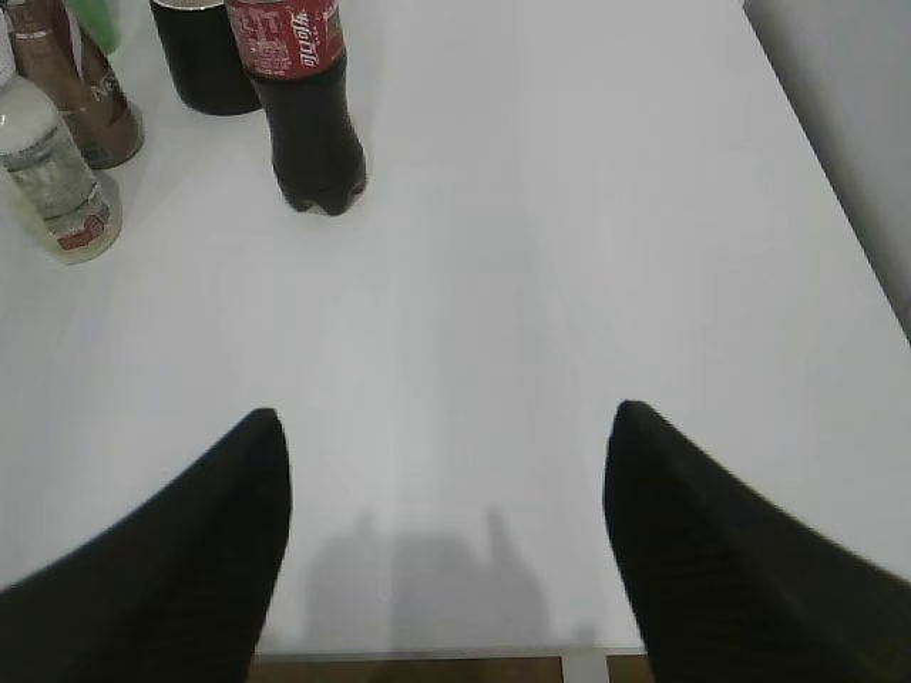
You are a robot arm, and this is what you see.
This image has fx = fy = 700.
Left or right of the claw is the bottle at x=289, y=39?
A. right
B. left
B.
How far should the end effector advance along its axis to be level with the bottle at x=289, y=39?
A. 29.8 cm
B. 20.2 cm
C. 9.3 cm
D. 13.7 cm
A.
